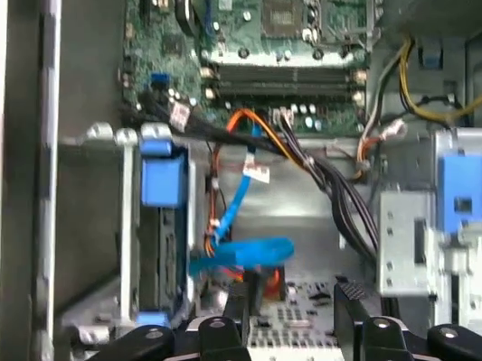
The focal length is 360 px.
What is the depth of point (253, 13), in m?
0.362
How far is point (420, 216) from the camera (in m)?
0.215
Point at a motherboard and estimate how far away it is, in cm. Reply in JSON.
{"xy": [239, 23], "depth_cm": 36.2}
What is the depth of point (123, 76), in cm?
34.7
